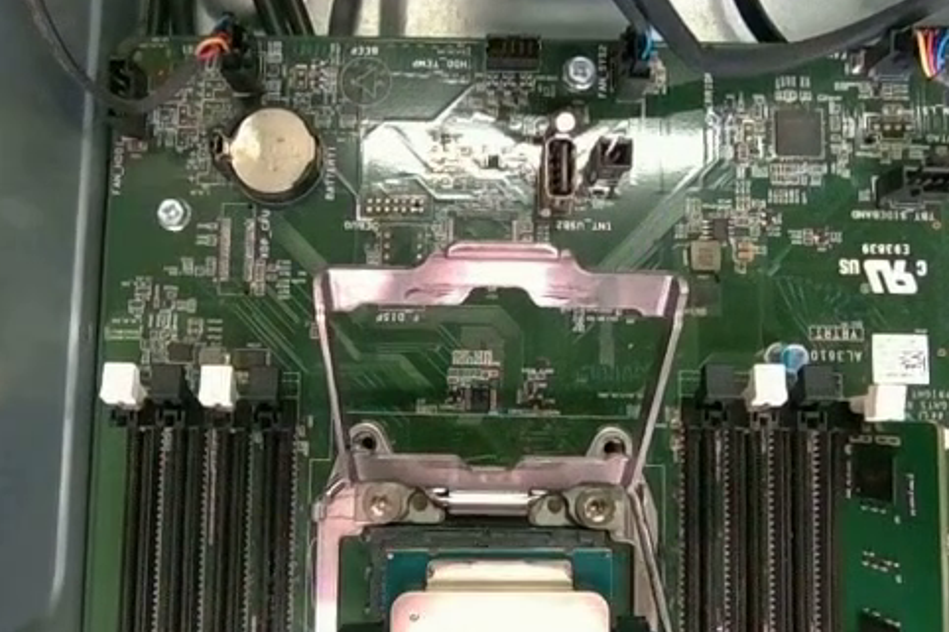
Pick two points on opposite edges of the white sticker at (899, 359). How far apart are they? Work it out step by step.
Actual size ≈ 1.3 cm
Opposite edges: (873, 359), (928, 359)
Apparent size = 928 - 873 = 55 px
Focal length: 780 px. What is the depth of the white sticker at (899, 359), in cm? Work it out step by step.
Depth = focal length * actual size / apparent size = 780 * 1.3 / 55 = 18.4 cm
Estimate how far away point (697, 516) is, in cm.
17.3
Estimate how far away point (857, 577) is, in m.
0.163
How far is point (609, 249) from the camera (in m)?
0.181
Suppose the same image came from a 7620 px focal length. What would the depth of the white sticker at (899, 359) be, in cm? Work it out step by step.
Depth = focal length * actual size / apparent size = 7620 * 1.3 / 55 = 180.1 cm
